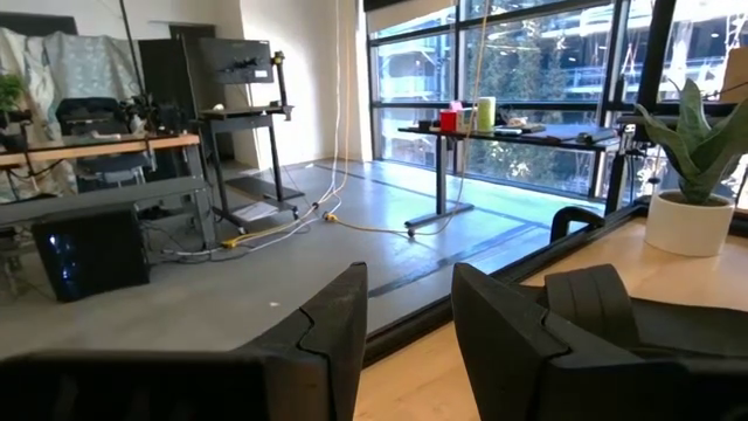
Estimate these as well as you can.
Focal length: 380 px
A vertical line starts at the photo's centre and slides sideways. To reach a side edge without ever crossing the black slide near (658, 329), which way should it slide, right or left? Left.
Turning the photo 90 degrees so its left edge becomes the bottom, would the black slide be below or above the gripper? Above.
